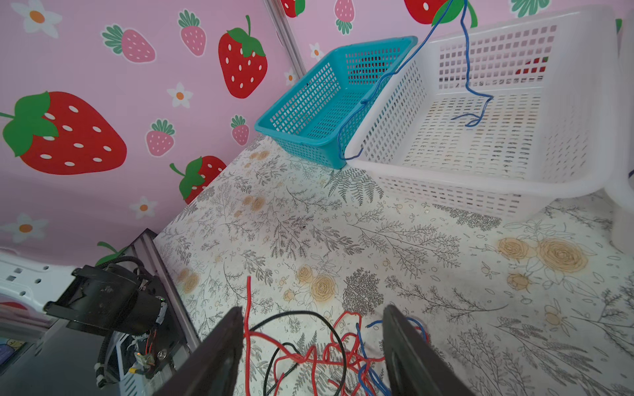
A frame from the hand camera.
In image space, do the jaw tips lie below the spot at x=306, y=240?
yes

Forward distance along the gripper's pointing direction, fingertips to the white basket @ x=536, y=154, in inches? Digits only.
9.6

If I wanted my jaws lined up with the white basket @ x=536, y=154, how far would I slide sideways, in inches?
right: 12.8

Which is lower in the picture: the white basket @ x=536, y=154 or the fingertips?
the fingertips

